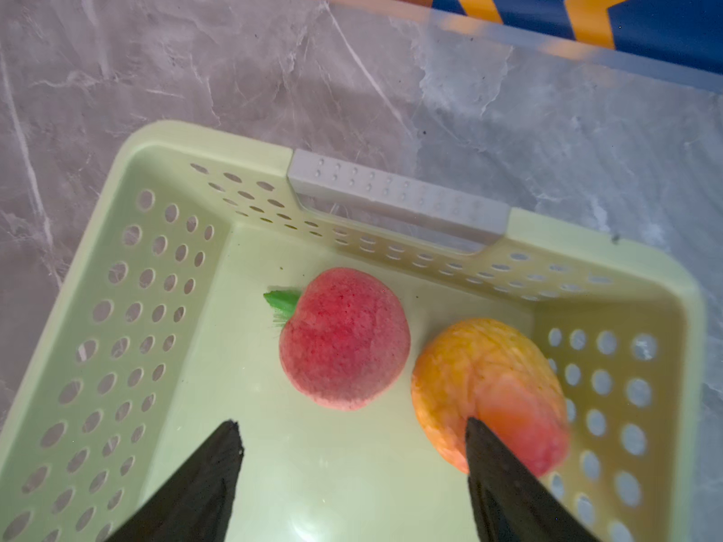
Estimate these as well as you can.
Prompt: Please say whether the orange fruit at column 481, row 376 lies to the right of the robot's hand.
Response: Yes

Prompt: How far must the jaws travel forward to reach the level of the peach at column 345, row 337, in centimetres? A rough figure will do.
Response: Only counting the approach direction, the peach at column 345, row 337 is forward of the fingertip plane by 4 cm.

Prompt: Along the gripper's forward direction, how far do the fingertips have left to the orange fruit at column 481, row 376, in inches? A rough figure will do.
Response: Along the tool axis, the orange fruit at column 481, row 376 sits beyond the tool tip by 1 in.

